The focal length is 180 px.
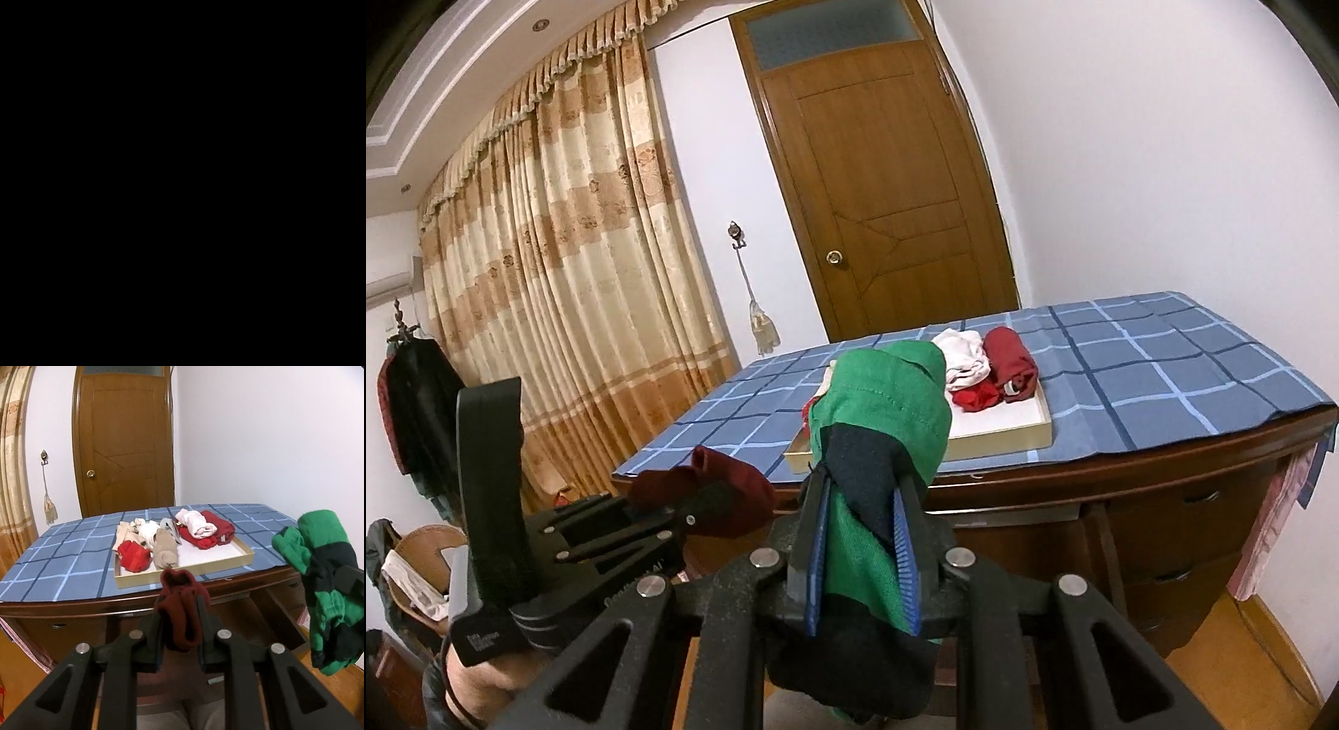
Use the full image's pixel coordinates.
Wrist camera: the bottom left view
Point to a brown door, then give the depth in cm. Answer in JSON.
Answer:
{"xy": [125, 441], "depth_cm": 124.6}

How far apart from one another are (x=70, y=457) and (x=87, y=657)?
151.5 centimetres

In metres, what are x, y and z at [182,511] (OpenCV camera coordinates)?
(0.002, -0.104, 0.488)

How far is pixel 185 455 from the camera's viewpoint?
4.845ft

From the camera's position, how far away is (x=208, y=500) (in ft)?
4.530

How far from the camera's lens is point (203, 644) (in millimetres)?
74

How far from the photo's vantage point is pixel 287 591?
0.510m

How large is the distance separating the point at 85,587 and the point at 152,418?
1575 mm

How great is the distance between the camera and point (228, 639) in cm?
7.2

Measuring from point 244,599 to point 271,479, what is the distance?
0.686 meters

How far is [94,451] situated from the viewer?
114.4cm

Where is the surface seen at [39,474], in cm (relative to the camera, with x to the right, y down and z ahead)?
(-111.0, -59.4, 95.2)

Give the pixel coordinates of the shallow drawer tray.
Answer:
[214,555]

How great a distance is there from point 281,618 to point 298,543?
321 mm

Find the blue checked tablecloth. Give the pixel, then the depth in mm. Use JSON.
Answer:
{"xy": [65, 558], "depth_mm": 429}

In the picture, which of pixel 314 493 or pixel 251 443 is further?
pixel 251 443

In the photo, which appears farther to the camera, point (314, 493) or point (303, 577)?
point (314, 493)

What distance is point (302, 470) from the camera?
62.9cm

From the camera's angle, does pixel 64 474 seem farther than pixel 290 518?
Yes

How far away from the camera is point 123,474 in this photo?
4.495 feet
